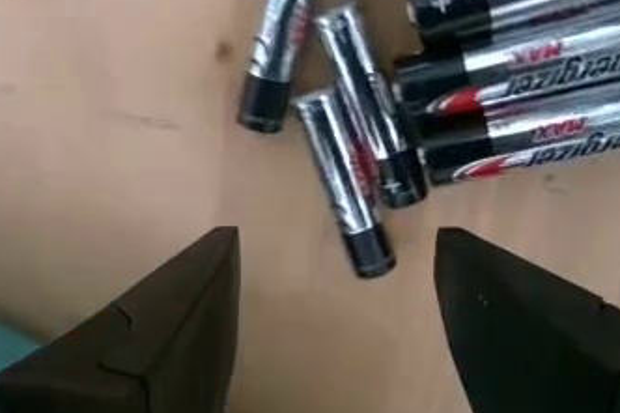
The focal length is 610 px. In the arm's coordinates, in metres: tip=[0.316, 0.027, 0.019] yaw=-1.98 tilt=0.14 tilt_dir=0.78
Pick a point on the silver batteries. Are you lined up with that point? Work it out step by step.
Silver batteries: at (477, 30)
Going straight down, the gripper lands at: (354, 215)
Offset right in the image ≈ 0.021 m
Offset up in the image ≈ 0.039 m
Image right, in the arm's axes = (cos(yaw), sin(yaw)) = (cos(-1.98), sin(-1.98)) = (-0.398, -0.917)
Image up, in the arm's axes = (-sin(yaw), cos(yaw)) = (0.917, -0.398)
Move = offset right × image right + offset up × image up = 0.021 × (-0.398, -0.917) + 0.039 × (0.917, -0.398) = (0.027, -0.035) m
New position = tip + move = (0.316, 0.027) + (0.027, -0.035) = (0.343, -0.008) m
Distance to move = √(0.027² + (-0.035)²) = 0.044 m
Lined up (within 0.02 m)? 0.044 ≥ 0.02, so no
